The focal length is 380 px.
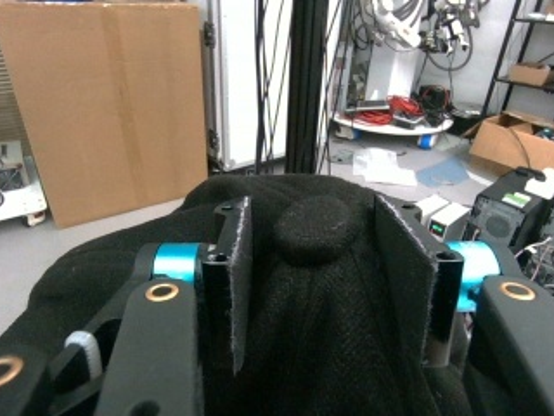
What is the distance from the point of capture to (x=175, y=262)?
75mm

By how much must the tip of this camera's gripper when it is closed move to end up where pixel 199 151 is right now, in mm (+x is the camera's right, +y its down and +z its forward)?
(-378, -277, 1695)

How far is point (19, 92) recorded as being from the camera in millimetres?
1279

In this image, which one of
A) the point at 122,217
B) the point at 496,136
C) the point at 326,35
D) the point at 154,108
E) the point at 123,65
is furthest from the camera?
the point at 496,136

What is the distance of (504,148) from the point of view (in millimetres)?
2200

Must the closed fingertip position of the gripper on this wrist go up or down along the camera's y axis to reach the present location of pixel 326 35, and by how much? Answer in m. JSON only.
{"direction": "up", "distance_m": 0.517}

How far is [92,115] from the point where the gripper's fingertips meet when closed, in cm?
156.1

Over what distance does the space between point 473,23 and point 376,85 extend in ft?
2.496

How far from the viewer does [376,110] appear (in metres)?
2.723

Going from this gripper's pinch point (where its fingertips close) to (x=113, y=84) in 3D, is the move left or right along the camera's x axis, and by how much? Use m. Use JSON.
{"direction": "left", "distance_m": 0.638}

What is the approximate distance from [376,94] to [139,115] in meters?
1.873

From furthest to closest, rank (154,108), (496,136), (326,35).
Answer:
(496,136) > (154,108) > (326,35)

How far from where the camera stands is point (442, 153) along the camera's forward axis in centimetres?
262.0

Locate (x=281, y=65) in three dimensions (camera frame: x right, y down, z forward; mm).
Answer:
(15, -513, 1350)

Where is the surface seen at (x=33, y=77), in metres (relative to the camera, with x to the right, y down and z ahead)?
(-0.837, -0.450, 1.281)

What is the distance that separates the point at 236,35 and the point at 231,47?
0.054m

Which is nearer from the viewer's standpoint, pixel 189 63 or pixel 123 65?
pixel 123 65

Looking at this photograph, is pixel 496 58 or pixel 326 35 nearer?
pixel 326 35

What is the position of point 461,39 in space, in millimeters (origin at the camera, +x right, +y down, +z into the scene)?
(1234, -1131, 2509)

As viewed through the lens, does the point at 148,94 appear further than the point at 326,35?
Yes

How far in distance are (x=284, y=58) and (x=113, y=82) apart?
2.185 feet

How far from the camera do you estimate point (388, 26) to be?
2.379 meters

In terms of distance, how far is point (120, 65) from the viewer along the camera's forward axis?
1426 mm

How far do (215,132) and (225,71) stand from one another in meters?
0.315

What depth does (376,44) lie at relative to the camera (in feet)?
8.652

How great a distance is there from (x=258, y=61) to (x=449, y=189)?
5.088 feet

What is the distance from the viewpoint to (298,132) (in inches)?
49.44
